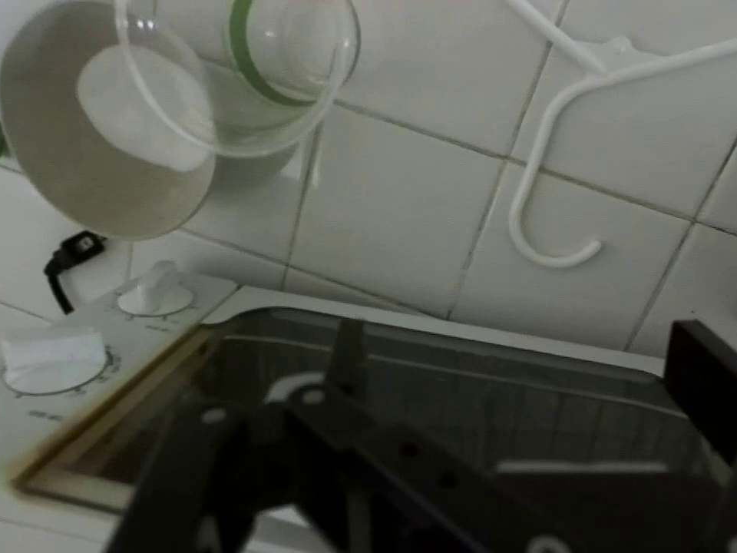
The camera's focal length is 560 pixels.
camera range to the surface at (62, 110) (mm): 341
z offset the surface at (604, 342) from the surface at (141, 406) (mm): 97
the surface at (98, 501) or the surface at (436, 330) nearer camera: surface at (98, 501)
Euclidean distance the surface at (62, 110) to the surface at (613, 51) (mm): 309
